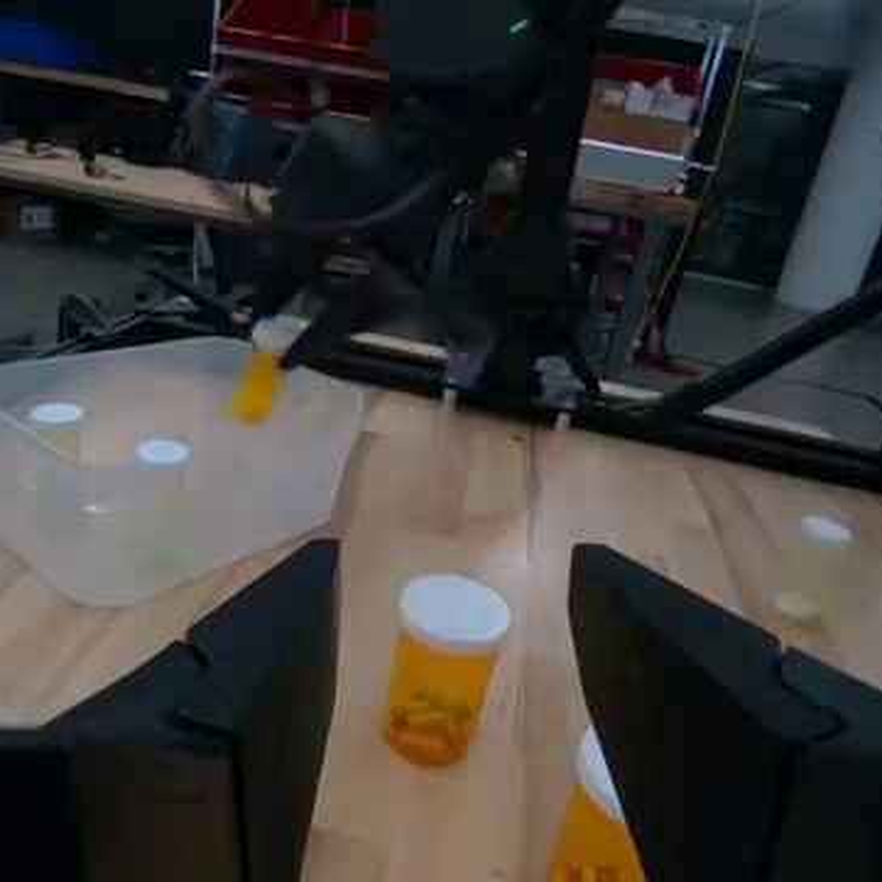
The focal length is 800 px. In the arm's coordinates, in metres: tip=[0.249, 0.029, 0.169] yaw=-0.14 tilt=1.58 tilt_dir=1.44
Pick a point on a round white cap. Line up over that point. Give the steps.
Round white cap: at (158, 452)
Spot straight below the gripper: below the picture
Offset right in the picture ≈ -0.120 m
Offset up in the picture ≈ 0.291 m
Picture right, in the arm's axes = (cos(yaw), sin(yaw)) = (cos(-0.14), sin(-0.14)) = (0.990, -0.140)
Picture up, in the arm's axes = (-sin(yaw), cos(yaw)) = (0.140, 0.990)
Move = offset right × picture right + offset up × picture up = -0.120 × (0.990, -0.140) + 0.291 × (0.140, 0.990) = (-0.078, 0.305) m
Target = tip + move = (0.249, 0.029) + (-0.078, 0.305) = (0.171, 0.334) m
Length of the move = √((-0.078)² + 0.305²) = 0.315 m
Lined up already (within 0.02 m)? 0.315 ≥ 0.02, so no
